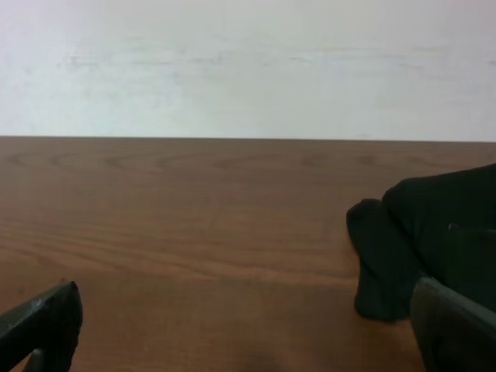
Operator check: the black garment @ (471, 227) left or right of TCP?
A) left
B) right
B
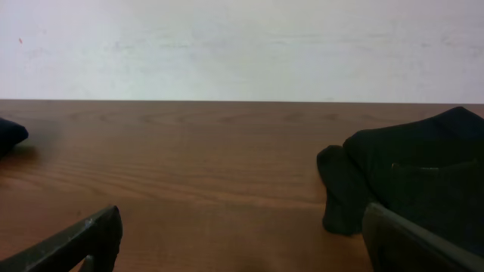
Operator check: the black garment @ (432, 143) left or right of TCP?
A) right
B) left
A
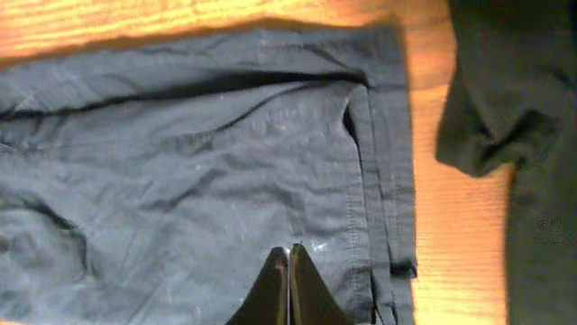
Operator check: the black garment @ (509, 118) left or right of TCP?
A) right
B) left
A
